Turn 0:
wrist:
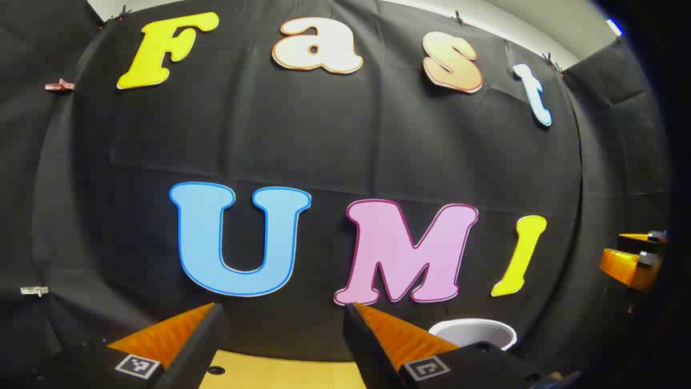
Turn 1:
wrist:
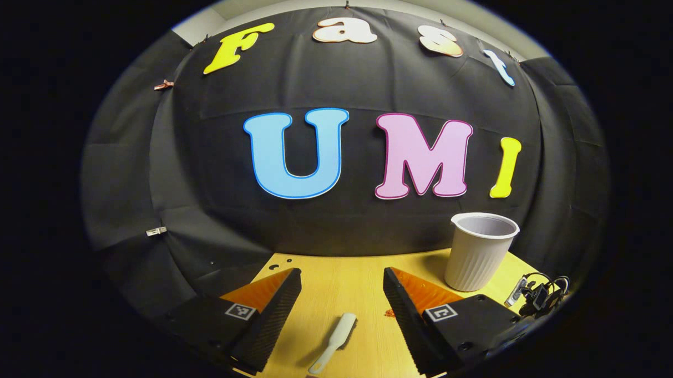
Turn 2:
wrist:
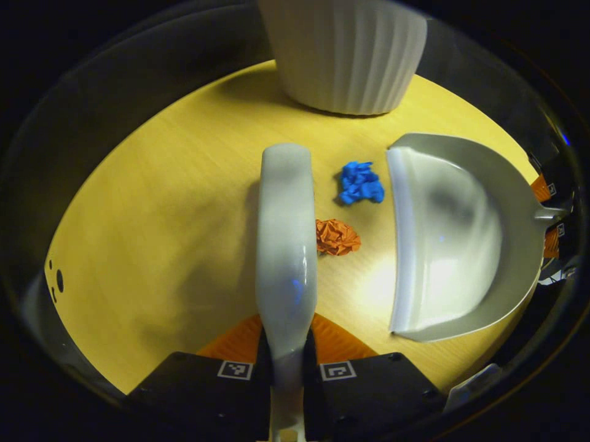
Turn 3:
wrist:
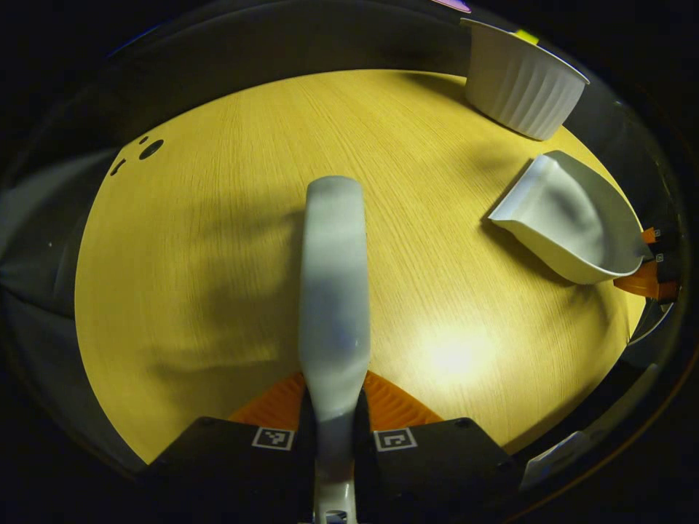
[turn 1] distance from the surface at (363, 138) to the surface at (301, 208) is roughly 31 centimetres
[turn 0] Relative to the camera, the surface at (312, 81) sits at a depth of 56 centimetres.
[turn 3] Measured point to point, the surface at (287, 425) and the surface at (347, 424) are 3 centimetres apart.
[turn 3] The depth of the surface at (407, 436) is 7 centimetres.
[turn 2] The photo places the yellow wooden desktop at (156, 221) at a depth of 19 centimetres.
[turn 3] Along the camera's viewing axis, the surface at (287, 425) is 8 centimetres out.
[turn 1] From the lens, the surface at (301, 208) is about 55 centimetres away.
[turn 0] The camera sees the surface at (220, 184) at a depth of 50 centimetres.
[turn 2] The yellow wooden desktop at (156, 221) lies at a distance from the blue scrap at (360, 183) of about 22 centimetres.
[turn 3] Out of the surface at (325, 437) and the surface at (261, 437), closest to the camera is the surface at (261, 437).
